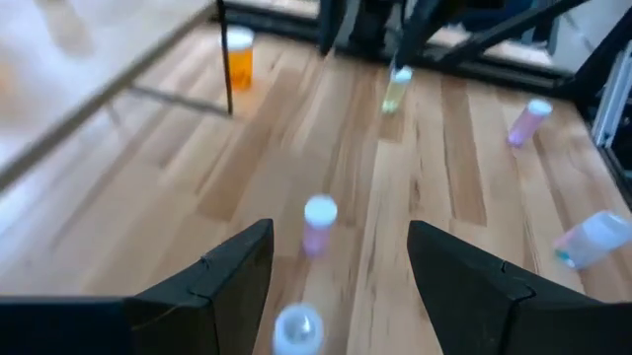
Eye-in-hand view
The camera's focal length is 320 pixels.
What two moves in the plane normal to the approach direction would put the TCP in line with the pink bottle at pixel (x=538, y=108)?
Options: right: 26.1 cm, up: 0.5 cm | left: 26.1 cm, up: 0.5 cm
right: 26.1 cm, up: 0.5 cm
is the yellowish bottle at pixel (x=398, y=79) on the gripper's right side
Options: No | Yes
Yes
My camera shows the yellowish bottle at pixel (x=398, y=79); should I move up or down in this frame to point straight at it?
Options: down | up
up
Determine the left-right offset of the white cap at pixel (x=321, y=208) from the fingertips. I need it in cm.
left: 0.8 cm
